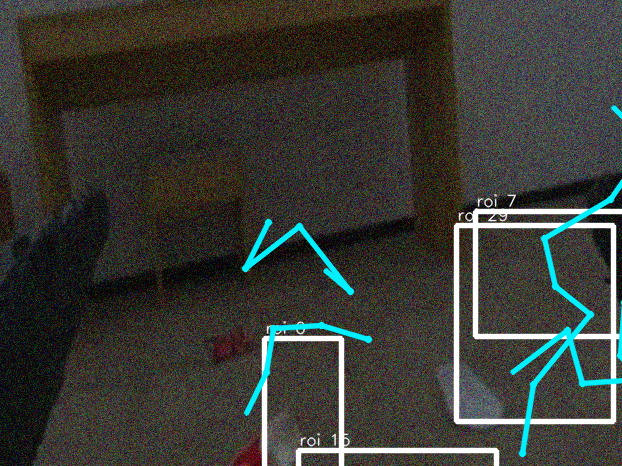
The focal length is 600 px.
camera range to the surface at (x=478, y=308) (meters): 1.7
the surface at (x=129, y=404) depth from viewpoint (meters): 1.5
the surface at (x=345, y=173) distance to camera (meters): 2.5
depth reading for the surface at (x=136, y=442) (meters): 1.3
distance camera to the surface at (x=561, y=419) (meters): 1.2
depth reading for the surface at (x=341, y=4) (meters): 2.0
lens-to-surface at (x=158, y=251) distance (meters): 2.1
